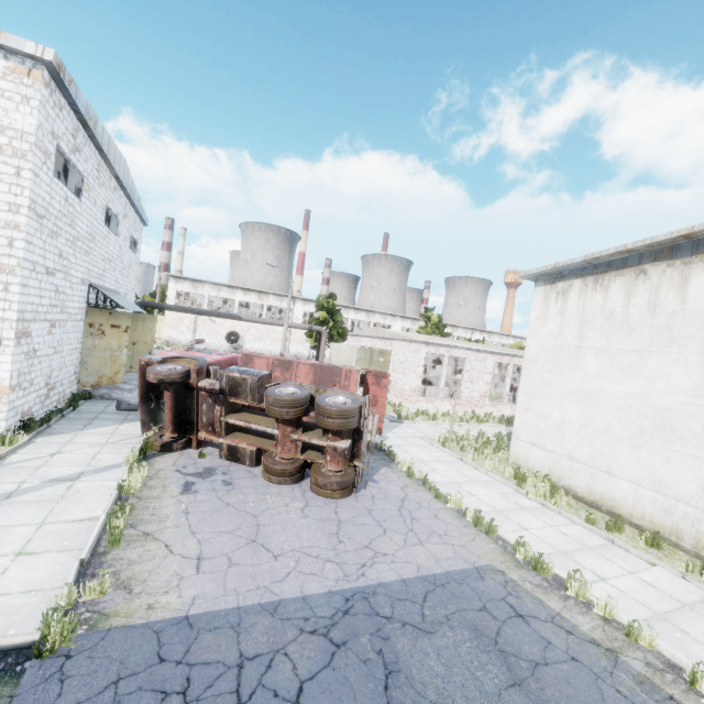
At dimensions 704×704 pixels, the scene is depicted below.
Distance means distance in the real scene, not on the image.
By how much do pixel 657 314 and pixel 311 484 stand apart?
37.4 ft

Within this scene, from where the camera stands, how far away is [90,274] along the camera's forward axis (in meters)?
16.3

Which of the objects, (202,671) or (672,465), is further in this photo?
(672,465)

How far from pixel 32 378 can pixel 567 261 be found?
18.9 metres

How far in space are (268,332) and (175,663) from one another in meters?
50.5

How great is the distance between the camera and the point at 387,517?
9094 mm

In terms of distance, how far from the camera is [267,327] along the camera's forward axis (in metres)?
53.3

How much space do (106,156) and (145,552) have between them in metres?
16.9

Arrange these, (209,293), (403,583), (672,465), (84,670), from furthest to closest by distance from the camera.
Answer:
(209,293), (672,465), (403,583), (84,670)

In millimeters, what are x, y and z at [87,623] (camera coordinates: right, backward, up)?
(-3693, -4914, -3785)

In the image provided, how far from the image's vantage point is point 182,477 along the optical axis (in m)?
9.75

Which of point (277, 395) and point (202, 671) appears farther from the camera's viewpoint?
point (277, 395)

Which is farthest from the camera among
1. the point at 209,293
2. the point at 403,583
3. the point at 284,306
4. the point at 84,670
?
the point at 284,306

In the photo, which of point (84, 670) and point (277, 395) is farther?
point (277, 395)

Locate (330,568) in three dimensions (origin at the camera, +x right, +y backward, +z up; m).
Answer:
(-0.41, -6.79, -4.17)

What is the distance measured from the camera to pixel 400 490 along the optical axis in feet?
35.9

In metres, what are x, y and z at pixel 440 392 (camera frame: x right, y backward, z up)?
(6.32, -25.12, -2.87)

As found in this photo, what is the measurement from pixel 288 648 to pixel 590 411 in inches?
457

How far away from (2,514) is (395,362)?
2211 centimetres

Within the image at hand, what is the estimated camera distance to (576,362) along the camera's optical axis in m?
12.6

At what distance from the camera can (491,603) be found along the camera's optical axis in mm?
6422

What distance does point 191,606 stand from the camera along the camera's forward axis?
17.8 ft

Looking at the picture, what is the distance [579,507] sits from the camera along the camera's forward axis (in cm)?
1149
